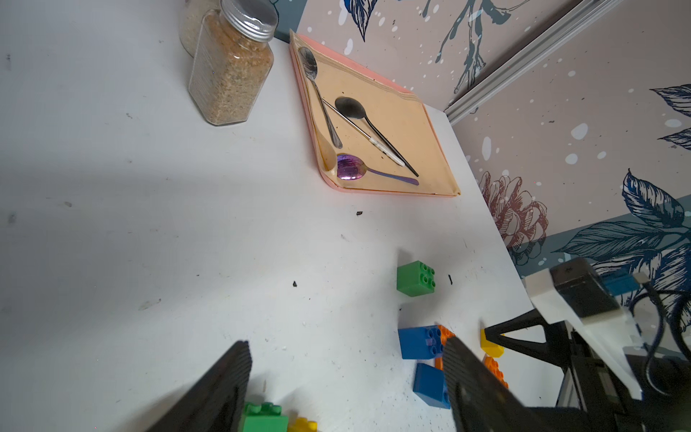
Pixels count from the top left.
depth of the spot at (479, 61)
[cm]
Answer: around 67.3cm
I need the depth offset of the spot at (543, 187) relative to the spot at (231, 310), please. [cm]
Answer: around 43.7cm
Work out how far the spot at (394, 71) is from the camera's viewpoint. [cm]
Answer: around 58.9cm
does the spot at (355, 358) exceed 10cm in distance from the camera
(yes/no)
Answer: yes
From this vantage point, how far off is the spot at (325, 63) in cm?
Answer: around 42.7cm
